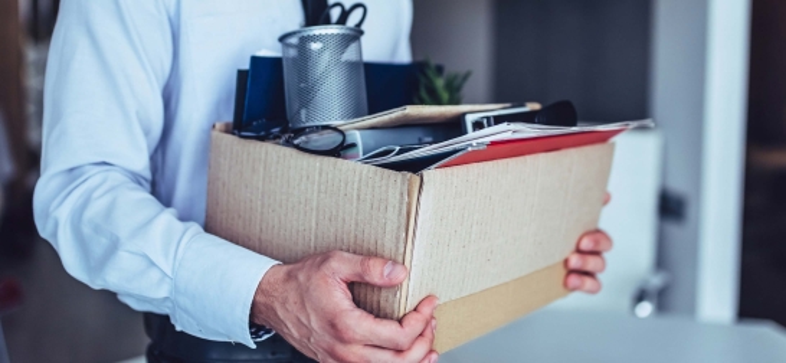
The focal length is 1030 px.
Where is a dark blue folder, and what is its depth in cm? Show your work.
Pixel: (376, 88)
Edge pixels: (246, 91), (416, 84)
Size in the image = sqrt((416 - 246)^2 + (91 - 84)^2) = 170 px
Actual size: about 18.9 cm
Distance from the camera = focal length * actual size / size in the image = 1030 * 18.9 / 170 = 114.5 cm
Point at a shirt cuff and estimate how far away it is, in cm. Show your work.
Pixel: (216, 288)
Edge pixels: (210, 339), (223, 239)
Size in the image = sqrt((223 - 210)^2 + (339 - 239)^2) = 101 px
Actual size: about 10.2 cm
Distance from the camera = focal length * actual size / size in the image = 1030 * 10.2 / 101 = 104.0 cm
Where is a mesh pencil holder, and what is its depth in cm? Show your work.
Pixel: (323, 75)
Edge pixels: (321, 26), (326, 124)
Size in the image = sqrt((326 - 321)^2 + (124 - 26)^2) = 98 px
Actual size: about 10.3 cm
Distance from the camera = focal length * actual size / size in the image = 1030 * 10.3 / 98 = 108.3 cm
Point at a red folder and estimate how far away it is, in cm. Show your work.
Pixel: (530, 147)
Edge pixels: (436, 167), (624, 130)
Size in the image = sqrt((624 - 436)^2 + (167 - 130)^2) = 192 px
Actual size: about 19.0 cm
Distance from the camera = focal length * actual size / size in the image = 1030 * 19.0 / 192 = 101.9 cm
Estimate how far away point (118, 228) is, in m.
1.07
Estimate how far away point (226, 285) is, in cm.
103.4
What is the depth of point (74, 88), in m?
1.11
